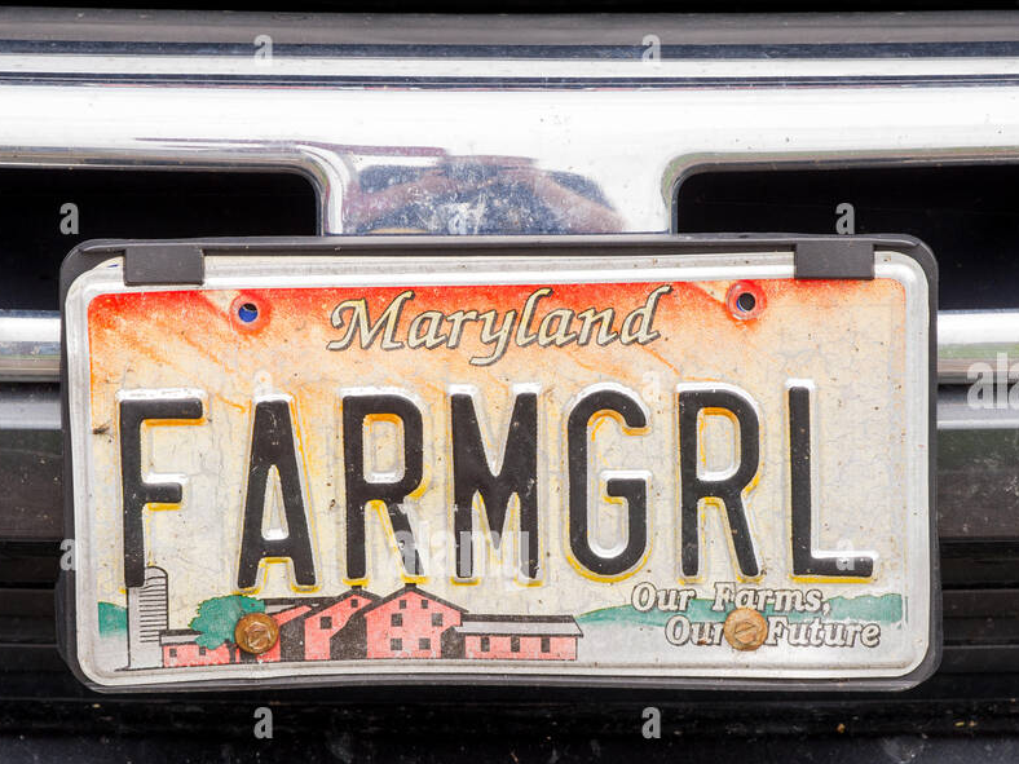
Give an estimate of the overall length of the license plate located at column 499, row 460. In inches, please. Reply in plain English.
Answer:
The maximum extent of the license plate located at column 499, row 460 is roughly 12 in.
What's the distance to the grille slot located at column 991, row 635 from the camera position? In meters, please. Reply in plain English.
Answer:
The camera sees the grille slot located at column 991, row 635 at a depth of 0.90 m.
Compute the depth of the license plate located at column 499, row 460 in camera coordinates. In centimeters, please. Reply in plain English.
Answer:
The license plate located at column 499, row 460 is at a depth of 80 cm.
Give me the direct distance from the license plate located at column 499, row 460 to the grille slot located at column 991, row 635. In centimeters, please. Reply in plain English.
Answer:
The estimated distance from the grille slot located at column 991, row 635 to the license plate located at column 499, row 460 is 22 cm.
